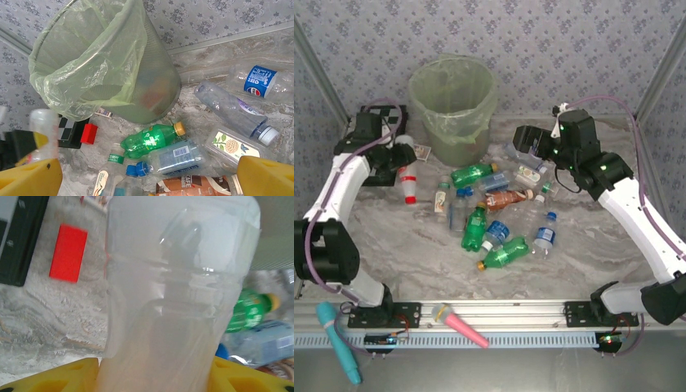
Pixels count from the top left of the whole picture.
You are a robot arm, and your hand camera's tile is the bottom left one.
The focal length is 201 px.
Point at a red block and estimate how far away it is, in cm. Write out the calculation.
Location: (68, 253)
Edge pixels: (62, 280), (74, 227)
Size in the image = √((74 − 62)² + (280 − 227)²) = 54 px
Real size ≈ 6.0 cm
Depth = focal length × real size / size in the image = 201 × 6.0 / 54 = 22.3 cm
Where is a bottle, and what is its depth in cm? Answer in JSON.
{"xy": [177, 292], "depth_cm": 7.5}
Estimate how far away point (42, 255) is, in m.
0.23
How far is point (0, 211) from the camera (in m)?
0.18
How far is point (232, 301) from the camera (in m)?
0.09
